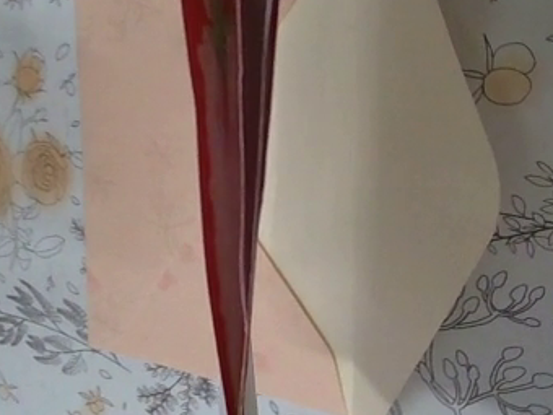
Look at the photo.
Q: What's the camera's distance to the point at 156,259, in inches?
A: The depth is 8.8 in.
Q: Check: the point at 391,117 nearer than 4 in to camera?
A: No.
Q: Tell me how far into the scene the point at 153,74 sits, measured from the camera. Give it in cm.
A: The camera is 21.2 cm from the point at 153,74.
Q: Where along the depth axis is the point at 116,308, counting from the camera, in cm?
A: Roughly 24.0 cm from the viewpoint.
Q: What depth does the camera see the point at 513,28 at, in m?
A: It's 0.156 m away.
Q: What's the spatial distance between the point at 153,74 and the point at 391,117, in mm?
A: I'd say 84 mm.
